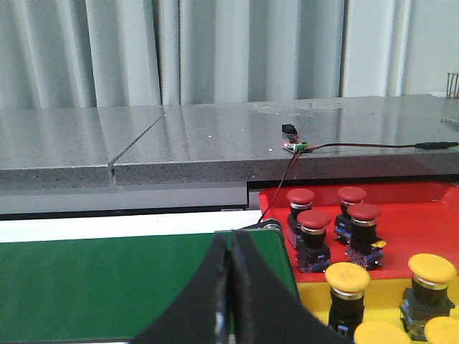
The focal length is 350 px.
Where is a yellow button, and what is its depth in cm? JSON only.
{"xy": [348, 277], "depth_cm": 30.9}
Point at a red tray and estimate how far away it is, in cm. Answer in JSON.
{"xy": [418, 222], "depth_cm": 54.1}
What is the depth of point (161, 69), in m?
1.165
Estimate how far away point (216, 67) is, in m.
1.204
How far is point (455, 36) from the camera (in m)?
1.117
